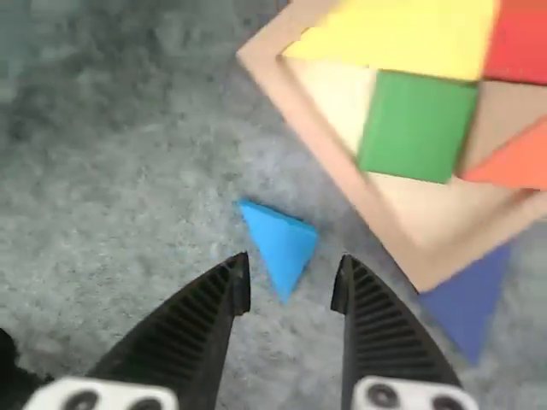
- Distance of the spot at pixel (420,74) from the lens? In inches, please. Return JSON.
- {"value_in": 5.3}
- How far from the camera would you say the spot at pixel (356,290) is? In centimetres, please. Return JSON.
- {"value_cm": 10.5}
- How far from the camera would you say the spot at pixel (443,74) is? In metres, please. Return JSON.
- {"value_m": 0.133}
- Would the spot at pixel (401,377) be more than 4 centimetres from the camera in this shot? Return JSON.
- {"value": true}
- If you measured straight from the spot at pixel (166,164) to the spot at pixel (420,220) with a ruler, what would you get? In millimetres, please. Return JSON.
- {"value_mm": 102}
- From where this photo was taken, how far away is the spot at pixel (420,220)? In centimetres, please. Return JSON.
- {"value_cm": 15.6}
